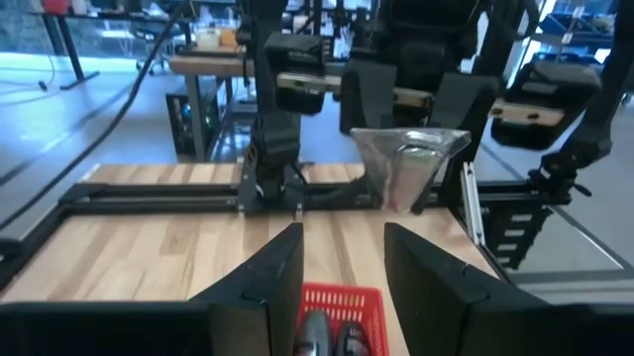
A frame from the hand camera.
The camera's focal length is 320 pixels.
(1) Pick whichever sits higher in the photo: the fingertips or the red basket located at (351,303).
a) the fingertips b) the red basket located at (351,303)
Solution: a
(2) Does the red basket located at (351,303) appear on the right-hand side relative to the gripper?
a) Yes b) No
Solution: a
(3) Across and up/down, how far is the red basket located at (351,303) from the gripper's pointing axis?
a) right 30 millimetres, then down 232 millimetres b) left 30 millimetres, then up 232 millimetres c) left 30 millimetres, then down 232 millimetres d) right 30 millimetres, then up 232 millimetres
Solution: a
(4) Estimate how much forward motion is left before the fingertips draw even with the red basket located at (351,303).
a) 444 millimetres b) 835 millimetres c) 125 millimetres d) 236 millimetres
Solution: d
